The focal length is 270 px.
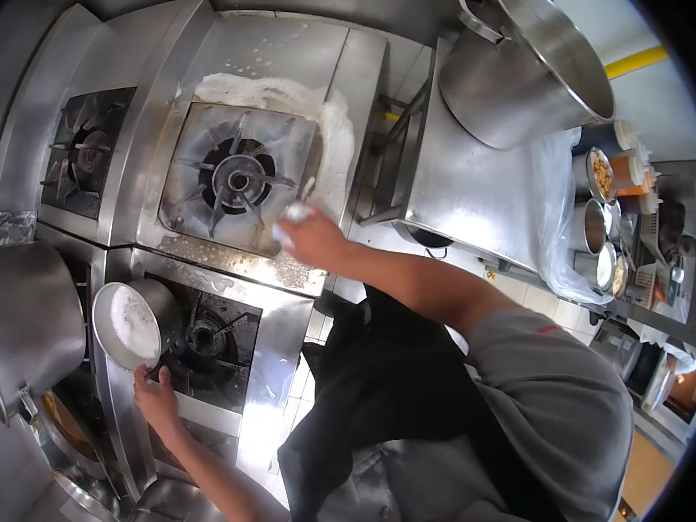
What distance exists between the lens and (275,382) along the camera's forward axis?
0.56 m

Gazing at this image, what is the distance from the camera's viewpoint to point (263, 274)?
525 mm

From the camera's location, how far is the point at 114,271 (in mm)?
445

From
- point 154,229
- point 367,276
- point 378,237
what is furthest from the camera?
point 378,237

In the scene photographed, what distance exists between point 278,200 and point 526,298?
139.0 cm

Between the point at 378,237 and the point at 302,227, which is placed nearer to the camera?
the point at 302,227

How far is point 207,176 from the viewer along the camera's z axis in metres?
0.54

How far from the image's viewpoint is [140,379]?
1.161 ft

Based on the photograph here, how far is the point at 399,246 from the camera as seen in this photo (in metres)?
1.23

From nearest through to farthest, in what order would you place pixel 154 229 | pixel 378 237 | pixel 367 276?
pixel 367 276 → pixel 154 229 → pixel 378 237

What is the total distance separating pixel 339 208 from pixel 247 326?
1.044ft

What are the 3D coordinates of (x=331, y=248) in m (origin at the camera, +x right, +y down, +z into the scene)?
(-0.026, -0.020, 0.436)

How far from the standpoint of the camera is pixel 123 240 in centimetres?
44.6

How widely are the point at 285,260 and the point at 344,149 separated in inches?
10.07

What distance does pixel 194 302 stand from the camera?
20.12 inches

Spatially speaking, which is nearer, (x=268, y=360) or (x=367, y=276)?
(x=367, y=276)

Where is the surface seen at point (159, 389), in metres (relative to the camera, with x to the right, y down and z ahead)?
(-0.324, 0.227, 0.343)

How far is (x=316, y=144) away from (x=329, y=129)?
1.73 inches

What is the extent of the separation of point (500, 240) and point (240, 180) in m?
0.58

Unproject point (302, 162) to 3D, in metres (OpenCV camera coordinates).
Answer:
(-0.090, -0.201, 0.513)

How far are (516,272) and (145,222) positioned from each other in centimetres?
127.5

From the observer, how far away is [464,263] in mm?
1310
